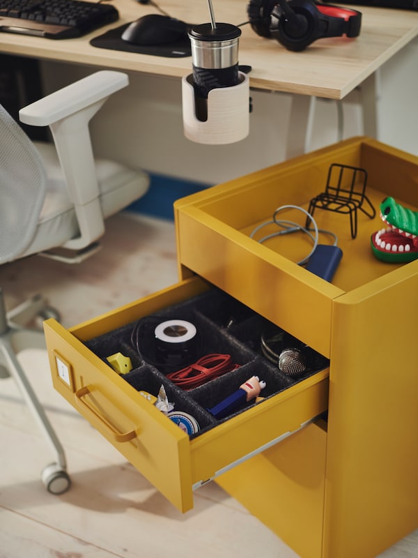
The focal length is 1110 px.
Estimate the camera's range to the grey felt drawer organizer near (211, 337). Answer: 179.0 centimetres
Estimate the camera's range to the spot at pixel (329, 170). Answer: 191.7 centimetres
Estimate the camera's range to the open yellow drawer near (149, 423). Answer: 150.8 centimetres
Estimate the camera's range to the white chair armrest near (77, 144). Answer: 192.5 centimetres
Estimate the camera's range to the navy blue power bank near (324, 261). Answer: 170.8 centimetres
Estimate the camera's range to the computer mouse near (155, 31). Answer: 197.1 centimetres
